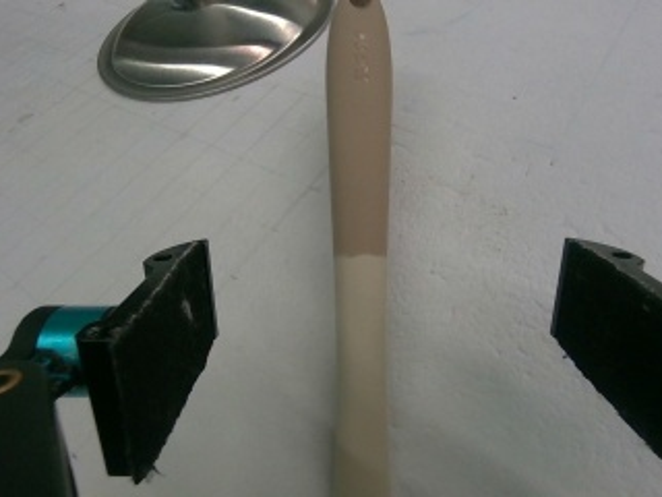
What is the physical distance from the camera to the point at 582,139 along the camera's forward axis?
166mm

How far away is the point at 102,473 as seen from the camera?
126mm

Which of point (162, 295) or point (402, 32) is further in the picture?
point (402, 32)

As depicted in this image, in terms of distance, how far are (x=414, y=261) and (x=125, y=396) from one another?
0.104m

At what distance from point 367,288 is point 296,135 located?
9.0cm

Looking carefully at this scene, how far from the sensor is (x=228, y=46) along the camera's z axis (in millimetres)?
240

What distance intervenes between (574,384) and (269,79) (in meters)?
0.190

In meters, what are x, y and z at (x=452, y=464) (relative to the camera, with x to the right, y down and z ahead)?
(0.030, 0.054, 0.113)

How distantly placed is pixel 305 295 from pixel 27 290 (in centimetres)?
11.2

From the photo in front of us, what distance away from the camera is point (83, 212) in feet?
0.642

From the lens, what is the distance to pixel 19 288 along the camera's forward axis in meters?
0.177

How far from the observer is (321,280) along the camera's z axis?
0.152 metres

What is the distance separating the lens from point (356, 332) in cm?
13.4

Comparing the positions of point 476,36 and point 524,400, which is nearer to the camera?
point 524,400

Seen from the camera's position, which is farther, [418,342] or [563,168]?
[563,168]

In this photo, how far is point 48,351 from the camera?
7.0 centimetres

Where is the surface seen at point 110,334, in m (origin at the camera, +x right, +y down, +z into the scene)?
(-0.031, 0.012, 0.064)

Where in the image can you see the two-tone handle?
[358, 156]
